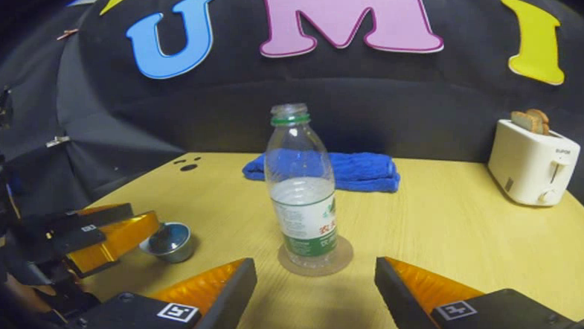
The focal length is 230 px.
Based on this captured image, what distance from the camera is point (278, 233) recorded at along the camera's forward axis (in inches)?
12.37

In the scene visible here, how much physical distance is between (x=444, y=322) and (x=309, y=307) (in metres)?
0.173

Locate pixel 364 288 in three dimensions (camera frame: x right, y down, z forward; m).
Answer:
(0.076, 0.149, 0.196)

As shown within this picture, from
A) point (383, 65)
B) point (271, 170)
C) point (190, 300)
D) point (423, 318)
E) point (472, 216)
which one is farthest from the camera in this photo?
point (383, 65)

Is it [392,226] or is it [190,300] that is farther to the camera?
[392,226]

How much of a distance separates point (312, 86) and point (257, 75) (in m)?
0.123

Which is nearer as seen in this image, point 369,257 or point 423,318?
point 423,318

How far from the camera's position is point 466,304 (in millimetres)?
53

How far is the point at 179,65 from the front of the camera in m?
0.439

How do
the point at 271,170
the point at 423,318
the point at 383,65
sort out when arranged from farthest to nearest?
the point at 383,65
the point at 271,170
the point at 423,318

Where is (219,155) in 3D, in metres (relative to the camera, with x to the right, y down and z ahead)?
(-0.227, -0.035, 0.683)

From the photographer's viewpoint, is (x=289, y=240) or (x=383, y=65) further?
(x=383, y=65)

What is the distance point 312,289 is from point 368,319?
7.4cm

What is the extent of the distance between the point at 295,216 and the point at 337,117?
0.331 metres

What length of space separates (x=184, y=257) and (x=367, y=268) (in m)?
0.244

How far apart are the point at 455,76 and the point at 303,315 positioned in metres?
0.508

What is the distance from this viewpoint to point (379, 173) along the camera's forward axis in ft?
1.327

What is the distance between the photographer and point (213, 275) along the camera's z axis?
11.6 cm

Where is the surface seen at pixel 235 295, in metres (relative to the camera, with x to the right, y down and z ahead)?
(-0.033, 0.079, 0.099)

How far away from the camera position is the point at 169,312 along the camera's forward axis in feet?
0.200

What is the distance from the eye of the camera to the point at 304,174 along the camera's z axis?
19.9cm

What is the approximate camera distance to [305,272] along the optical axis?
0.768 ft

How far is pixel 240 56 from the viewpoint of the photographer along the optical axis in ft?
1.370
